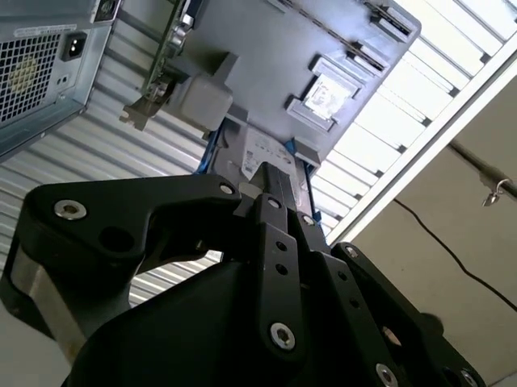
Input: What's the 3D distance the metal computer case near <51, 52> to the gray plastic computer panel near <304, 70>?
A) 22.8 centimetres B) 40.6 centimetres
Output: A
